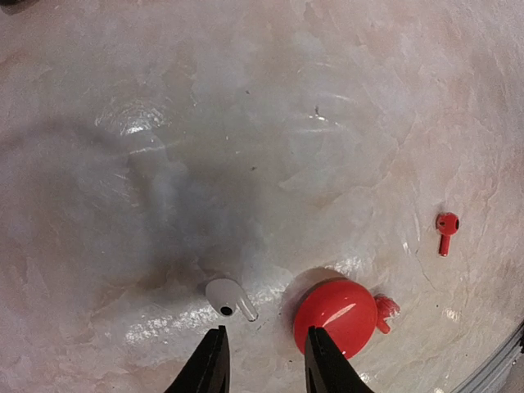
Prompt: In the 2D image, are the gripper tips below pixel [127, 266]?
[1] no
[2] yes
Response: [2] yes

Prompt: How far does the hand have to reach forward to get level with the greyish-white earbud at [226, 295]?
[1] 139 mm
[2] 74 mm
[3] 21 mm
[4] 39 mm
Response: [4] 39 mm

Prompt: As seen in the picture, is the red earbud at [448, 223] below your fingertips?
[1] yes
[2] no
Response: [2] no

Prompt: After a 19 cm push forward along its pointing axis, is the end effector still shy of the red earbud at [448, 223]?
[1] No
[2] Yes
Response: [1] No

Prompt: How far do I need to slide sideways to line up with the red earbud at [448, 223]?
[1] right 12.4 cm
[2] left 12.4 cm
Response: [1] right 12.4 cm

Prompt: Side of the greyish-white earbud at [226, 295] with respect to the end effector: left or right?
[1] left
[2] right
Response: [1] left

